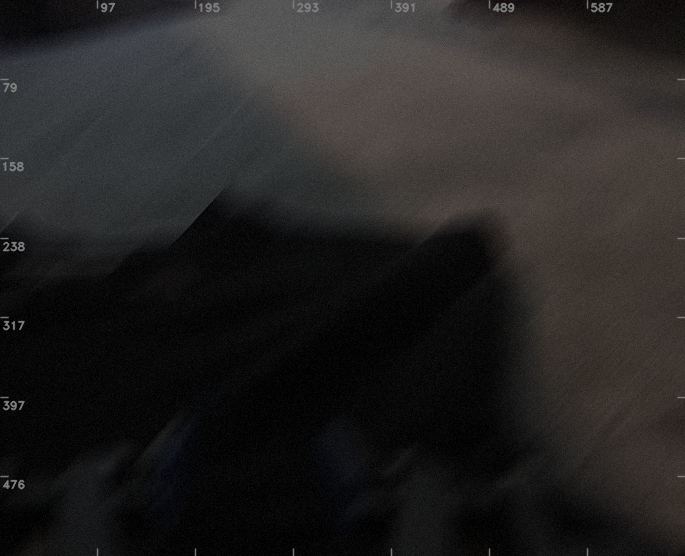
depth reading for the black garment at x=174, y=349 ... 22.0cm
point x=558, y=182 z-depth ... 30.6cm
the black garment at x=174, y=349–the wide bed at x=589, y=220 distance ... 21.1cm
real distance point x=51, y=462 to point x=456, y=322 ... 15.2cm
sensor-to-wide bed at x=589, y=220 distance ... 27.1cm
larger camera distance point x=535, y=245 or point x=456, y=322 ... point x=535, y=245
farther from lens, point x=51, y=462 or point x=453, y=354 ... point x=453, y=354
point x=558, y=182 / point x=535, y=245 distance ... 6.9cm
